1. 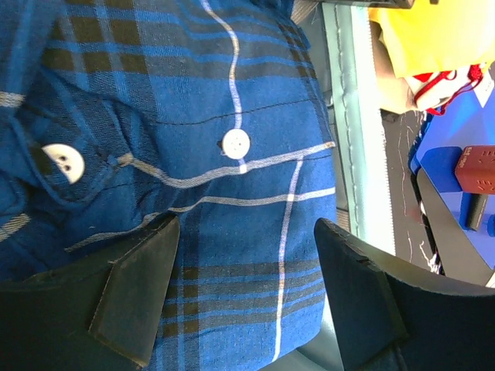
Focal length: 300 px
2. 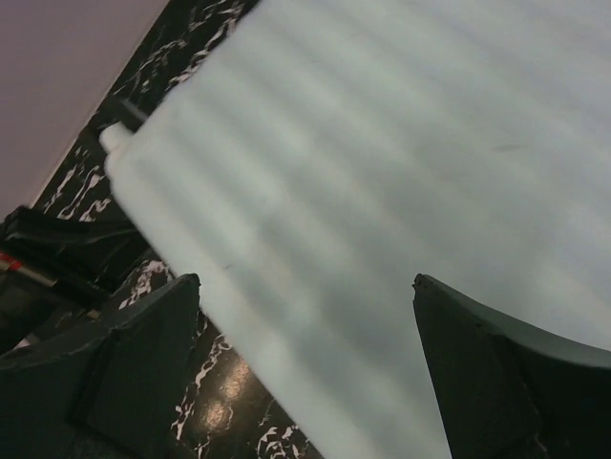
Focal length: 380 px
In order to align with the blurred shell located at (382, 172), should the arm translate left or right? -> Right
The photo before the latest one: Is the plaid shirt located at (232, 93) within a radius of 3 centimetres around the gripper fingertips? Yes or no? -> No
